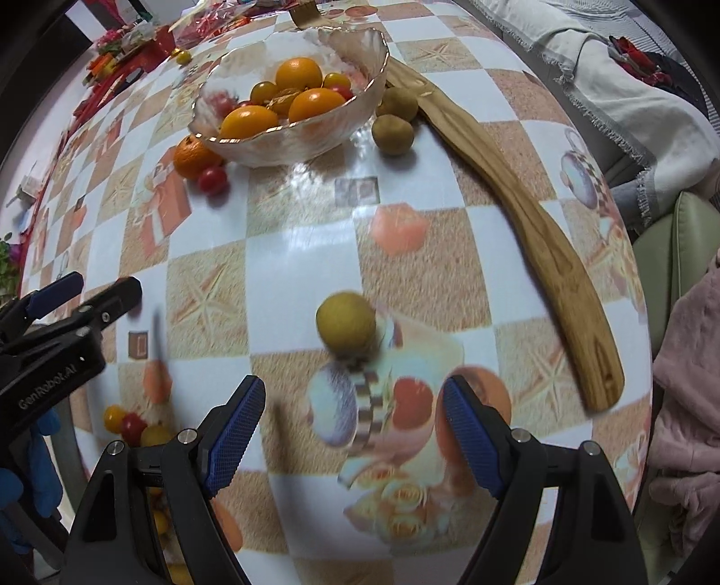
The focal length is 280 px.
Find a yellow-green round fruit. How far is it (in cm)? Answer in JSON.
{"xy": [345, 322], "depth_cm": 11.2}
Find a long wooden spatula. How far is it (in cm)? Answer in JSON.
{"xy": [540, 243], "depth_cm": 11.7}
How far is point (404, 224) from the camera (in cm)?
14.0
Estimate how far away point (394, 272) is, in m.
0.136
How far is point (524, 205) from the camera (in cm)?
12.1
